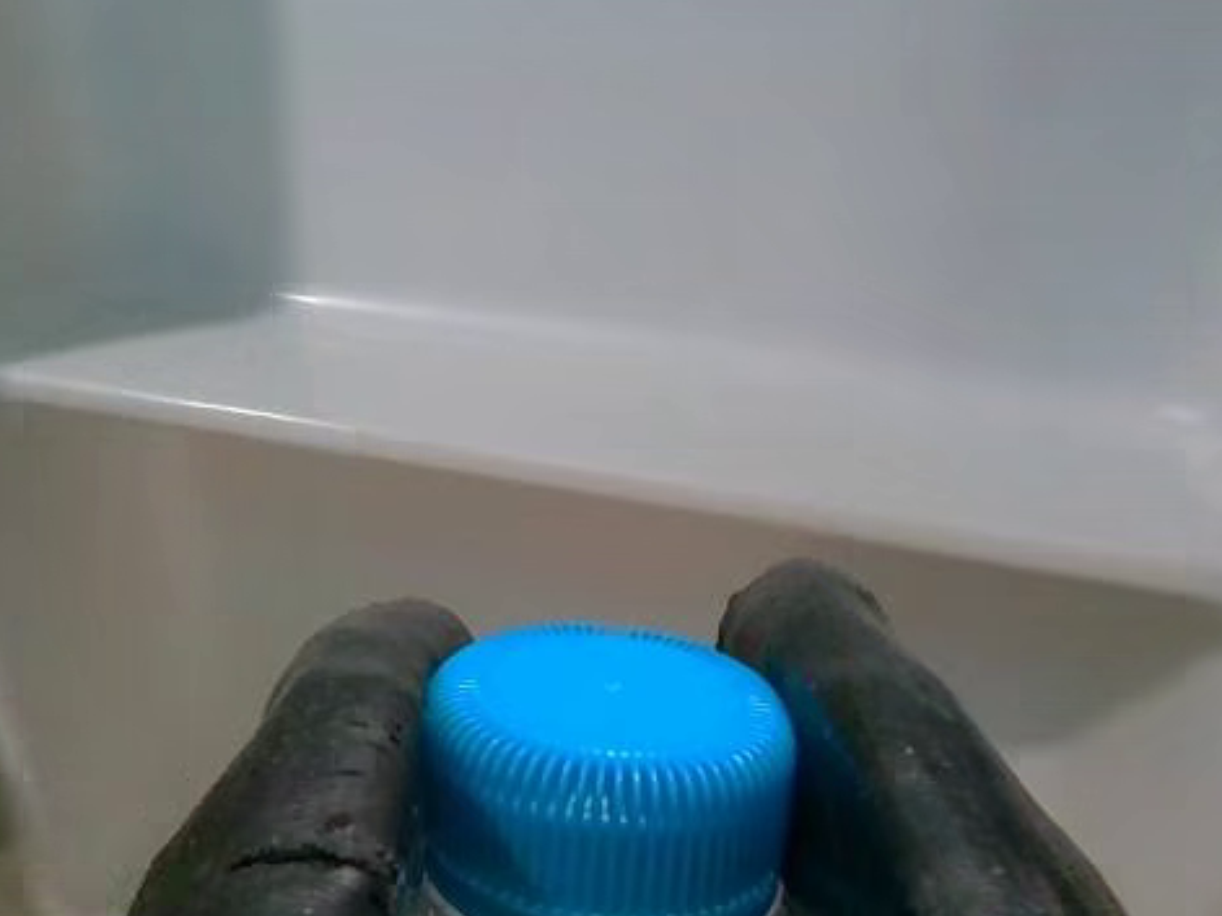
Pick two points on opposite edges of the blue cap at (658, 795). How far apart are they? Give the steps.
Real size ≈ 2.6 cm
Endpoints: (429, 795), (790, 795)
Apparent size = 790 − 429 = 361 px
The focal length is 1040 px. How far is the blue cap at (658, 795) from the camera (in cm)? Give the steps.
Distance = focal length × real size ÷ apparent size = 1040 × 2.6 ÷ 361 = 7.5 cm
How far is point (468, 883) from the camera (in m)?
0.07
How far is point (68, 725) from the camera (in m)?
0.35
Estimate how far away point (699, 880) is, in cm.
7.1
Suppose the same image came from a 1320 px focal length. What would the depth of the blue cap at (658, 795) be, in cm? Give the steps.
Distance = focal length × real size ÷ apparent size = 1320 × 2.6 ÷ 361 = 9.5 cm
